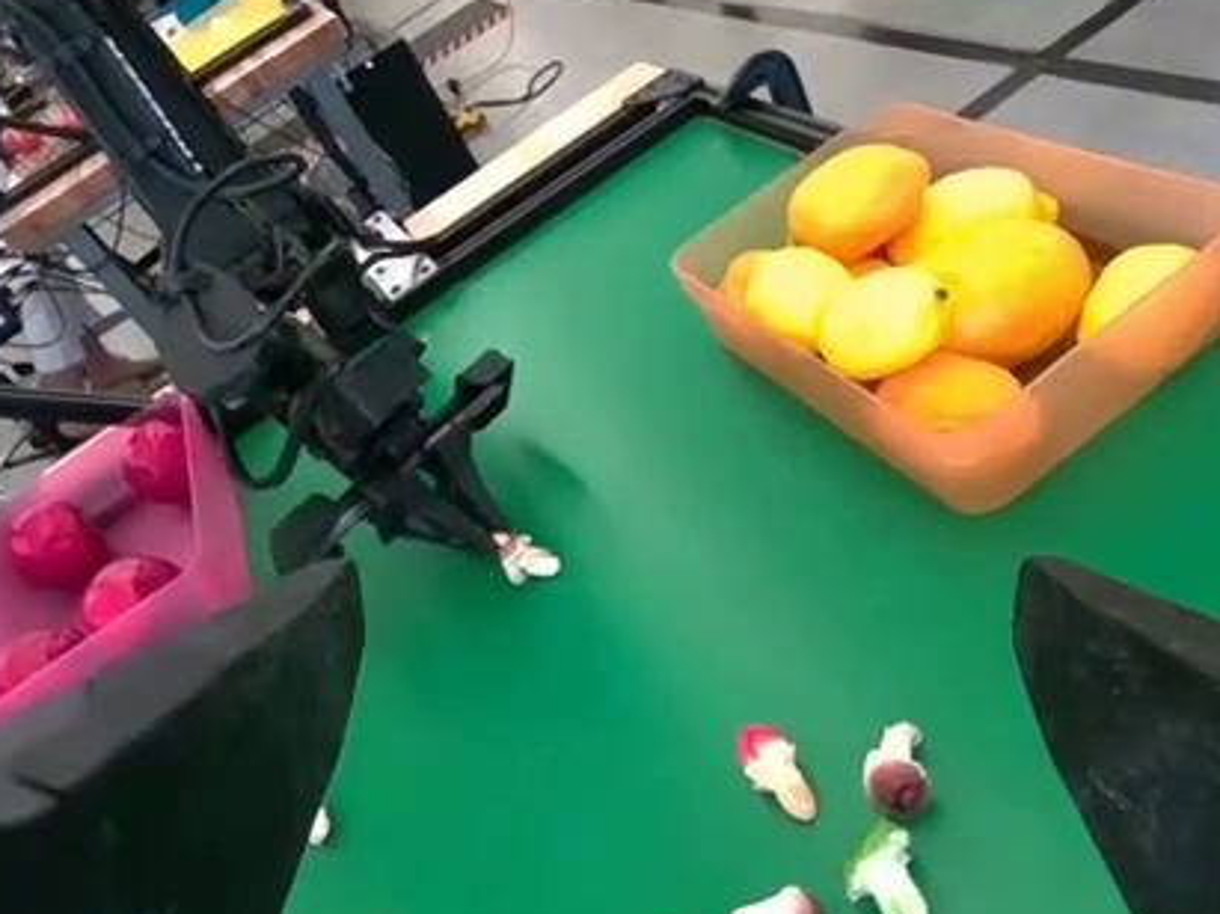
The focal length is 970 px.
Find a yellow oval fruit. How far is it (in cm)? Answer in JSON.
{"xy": [859, 194], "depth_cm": 52.0}
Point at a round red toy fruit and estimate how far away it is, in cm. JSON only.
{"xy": [135, 577], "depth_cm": 62.9}
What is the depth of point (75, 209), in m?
2.034
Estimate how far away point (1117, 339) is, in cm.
41.9
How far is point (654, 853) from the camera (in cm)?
40.6
